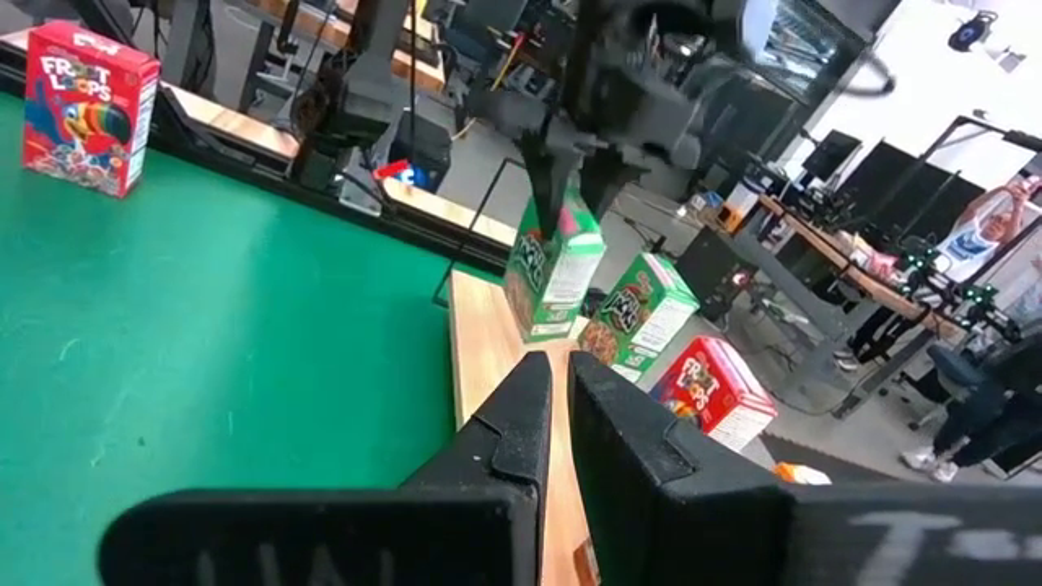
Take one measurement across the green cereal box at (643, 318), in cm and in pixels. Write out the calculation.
True size ≈ 7.6 cm
Endpoints: (611, 293), (669, 339)
Apparent size = √((669 − 611)² + (339 − 293)²) = 74 px
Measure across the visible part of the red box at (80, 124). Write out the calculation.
True size ≈ 12.2 cm
Endpoints: (70, 179), (98, 37)
Apparent size = √((98 − 70)² + (179 − 37)²) = 145 px
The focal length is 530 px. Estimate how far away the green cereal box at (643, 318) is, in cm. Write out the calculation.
Depth = focal length × true size / apparent size = 530 × 7.6 / 74 = 54.4 cm
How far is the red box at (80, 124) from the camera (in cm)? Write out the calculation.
Depth = focal length × true size / apparent size = 530 × 12.2 / 145 = 44.6 cm
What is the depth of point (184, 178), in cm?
54.6
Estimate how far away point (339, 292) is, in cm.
52.0
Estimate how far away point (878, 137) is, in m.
3.805
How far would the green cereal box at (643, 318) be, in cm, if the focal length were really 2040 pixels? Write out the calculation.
Depth = focal length × true size / apparent size = 2040 × 7.6 / 74 = 209.5 cm
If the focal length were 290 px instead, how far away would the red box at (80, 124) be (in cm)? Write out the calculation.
Depth = focal length × true size / apparent size = 290 × 12.2 / 145 = 24.4 cm
